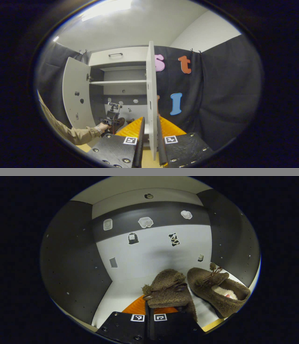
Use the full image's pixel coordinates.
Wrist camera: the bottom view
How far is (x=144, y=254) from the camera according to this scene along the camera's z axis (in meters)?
0.26

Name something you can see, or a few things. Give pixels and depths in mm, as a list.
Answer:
- shoe cabinet (131,288): 243 mm
- brown fuzzy shoe (167,285): 120 mm

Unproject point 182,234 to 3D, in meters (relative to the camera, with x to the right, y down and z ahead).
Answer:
(0.116, -0.110, 0.234)

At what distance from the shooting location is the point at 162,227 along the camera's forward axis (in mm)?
224

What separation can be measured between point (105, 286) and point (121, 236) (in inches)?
8.65

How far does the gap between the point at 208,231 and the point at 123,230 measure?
1.126 feet

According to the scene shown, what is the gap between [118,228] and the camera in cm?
21.8

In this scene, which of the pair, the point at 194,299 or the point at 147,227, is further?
the point at 147,227

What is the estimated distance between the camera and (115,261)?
266 millimetres

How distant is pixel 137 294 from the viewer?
0.682 ft

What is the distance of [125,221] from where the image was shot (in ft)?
0.69

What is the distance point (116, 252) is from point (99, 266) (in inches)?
3.60

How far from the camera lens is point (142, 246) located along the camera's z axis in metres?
0.25

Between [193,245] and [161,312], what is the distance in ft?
0.91

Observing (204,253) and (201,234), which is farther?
(204,253)

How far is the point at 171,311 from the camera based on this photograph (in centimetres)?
7.7

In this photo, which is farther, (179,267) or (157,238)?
(179,267)

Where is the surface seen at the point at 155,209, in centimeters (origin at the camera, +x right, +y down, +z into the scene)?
(1.9, -19.7, 19.5)
